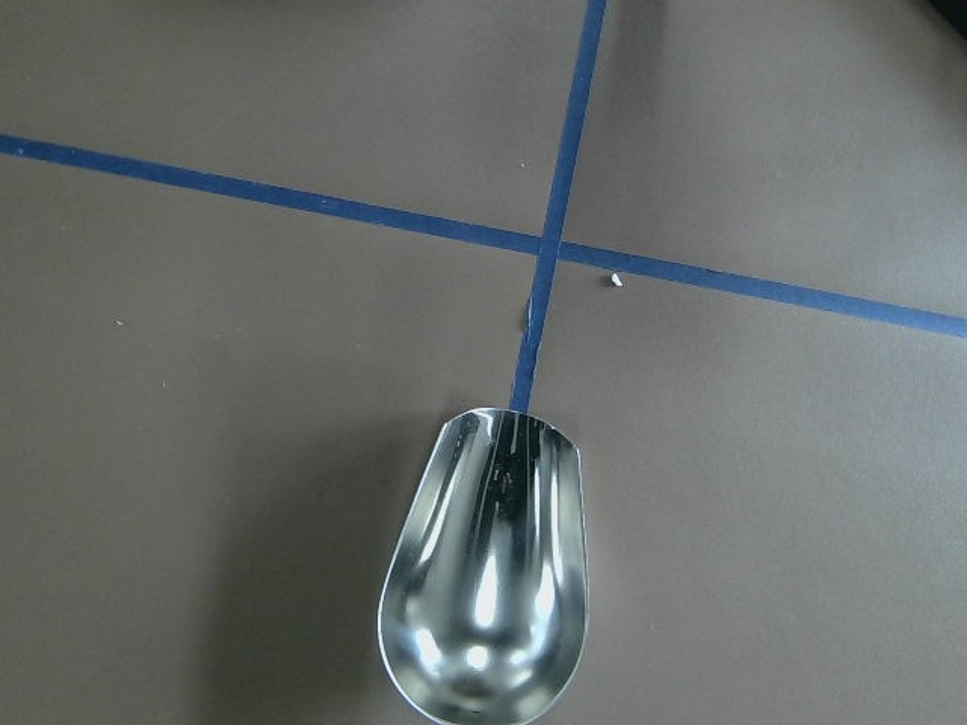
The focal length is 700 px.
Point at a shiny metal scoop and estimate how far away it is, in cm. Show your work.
Pixel: (485, 589)
Opposite edges: (390, 567), (585, 567)
Span in pixels = 585 - 390 = 195 px
Physical span ≈ 9.6 cm
Depth = focal length · physical span / span in pixels = 700 · 9.6 / 195 = 34.5 cm
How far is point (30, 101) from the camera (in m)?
0.372
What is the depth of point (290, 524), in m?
0.363
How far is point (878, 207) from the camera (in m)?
0.377
